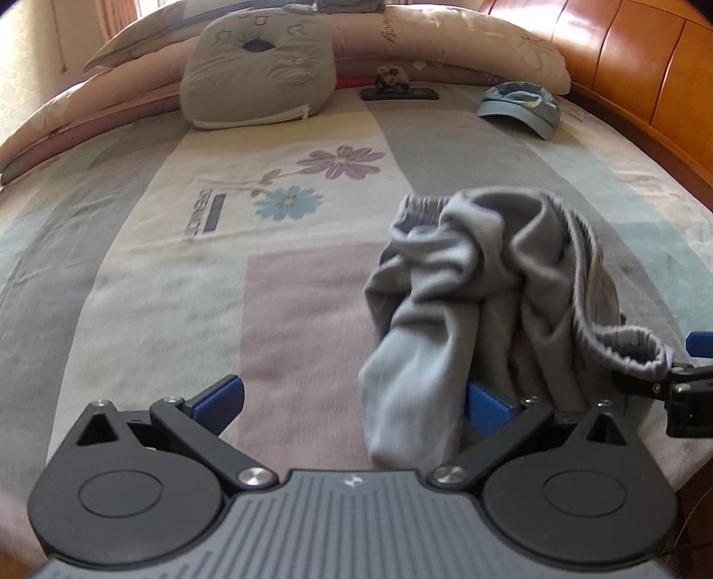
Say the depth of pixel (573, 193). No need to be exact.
357mm.
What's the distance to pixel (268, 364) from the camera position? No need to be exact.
Roughly 213mm from the viewpoint.
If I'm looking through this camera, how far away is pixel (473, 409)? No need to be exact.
About 128mm.
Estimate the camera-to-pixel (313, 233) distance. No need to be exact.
Around 303mm.
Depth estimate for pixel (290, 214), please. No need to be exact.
Approximately 324mm.
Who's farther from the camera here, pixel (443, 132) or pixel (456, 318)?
Pixel (443, 132).
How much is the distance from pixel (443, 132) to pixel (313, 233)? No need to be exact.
Roughly 314mm in a straight line.
